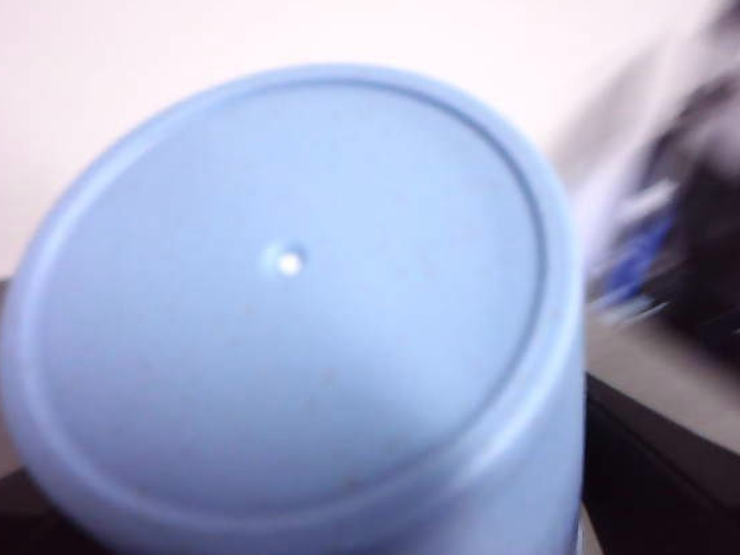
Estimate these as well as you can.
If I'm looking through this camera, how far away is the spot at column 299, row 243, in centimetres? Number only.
7.0

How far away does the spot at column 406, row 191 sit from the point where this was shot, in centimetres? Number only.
7.1

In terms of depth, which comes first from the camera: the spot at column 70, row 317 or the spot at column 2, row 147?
spot at column 70, row 317

